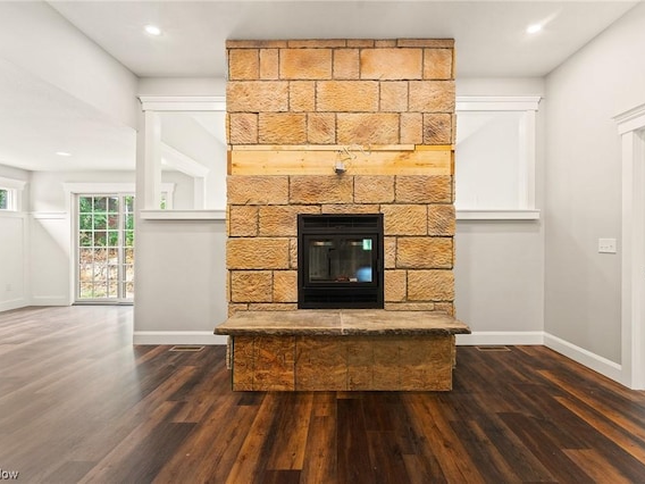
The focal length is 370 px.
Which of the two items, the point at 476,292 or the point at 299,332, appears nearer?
the point at 299,332

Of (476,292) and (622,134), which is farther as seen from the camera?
(476,292)

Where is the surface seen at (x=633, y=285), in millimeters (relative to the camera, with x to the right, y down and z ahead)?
(2307, 325, 2723)

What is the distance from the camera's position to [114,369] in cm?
305

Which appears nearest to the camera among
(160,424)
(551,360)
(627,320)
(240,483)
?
(240,483)

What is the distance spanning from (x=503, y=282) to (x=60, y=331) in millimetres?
5164

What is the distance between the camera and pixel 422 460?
178cm

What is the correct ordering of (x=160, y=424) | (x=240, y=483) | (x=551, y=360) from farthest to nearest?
1. (x=551, y=360)
2. (x=160, y=424)
3. (x=240, y=483)

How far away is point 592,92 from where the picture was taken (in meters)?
3.09

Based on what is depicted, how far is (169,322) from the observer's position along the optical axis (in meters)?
3.80

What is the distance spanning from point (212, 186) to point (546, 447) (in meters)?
5.59

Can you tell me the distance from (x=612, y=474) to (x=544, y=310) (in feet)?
7.56

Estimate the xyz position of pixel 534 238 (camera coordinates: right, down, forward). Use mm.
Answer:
(2173, -41, 3762)

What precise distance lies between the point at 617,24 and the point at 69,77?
14.1ft

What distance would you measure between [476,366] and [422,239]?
119cm

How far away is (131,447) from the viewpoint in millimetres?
1904

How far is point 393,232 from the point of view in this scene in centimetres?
307

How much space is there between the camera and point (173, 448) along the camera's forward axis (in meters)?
1.89

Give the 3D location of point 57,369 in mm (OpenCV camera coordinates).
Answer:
(-2218, 1069, 3067)

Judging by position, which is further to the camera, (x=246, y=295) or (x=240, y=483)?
(x=246, y=295)

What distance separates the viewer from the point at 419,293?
3062 millimetres

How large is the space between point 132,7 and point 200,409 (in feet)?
9.33

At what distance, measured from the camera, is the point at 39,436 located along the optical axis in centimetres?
201
